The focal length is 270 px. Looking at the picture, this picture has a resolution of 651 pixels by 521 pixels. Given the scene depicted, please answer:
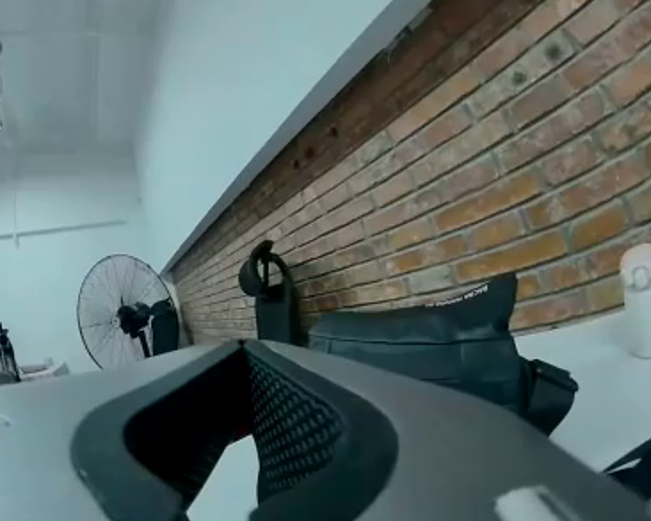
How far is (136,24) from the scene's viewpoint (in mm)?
1148

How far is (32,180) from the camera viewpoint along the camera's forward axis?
5.392ft

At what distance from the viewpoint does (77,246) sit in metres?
1.955

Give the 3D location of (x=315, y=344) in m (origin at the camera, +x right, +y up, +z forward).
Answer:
(-0.013, -0.134, 0.437)

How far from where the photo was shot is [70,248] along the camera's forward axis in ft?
6.244

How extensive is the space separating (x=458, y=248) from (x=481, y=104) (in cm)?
29.6

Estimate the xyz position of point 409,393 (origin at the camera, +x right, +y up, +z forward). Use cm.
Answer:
(2.6, -3.9, 7.9)

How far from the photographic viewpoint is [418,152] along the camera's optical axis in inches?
23.06

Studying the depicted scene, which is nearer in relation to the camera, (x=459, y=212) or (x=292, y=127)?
(x=459, y=212)

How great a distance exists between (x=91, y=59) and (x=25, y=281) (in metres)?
2.199

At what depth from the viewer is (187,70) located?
0.993 metres

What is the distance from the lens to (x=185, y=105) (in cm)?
108.8

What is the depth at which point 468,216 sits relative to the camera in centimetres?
55.2

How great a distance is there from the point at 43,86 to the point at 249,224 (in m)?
2.334

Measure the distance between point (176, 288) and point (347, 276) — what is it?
2236 mm

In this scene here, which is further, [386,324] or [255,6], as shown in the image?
[255,6]

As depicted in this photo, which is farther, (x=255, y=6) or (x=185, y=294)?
(x=185, y=294)

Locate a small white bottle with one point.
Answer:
[642,301]
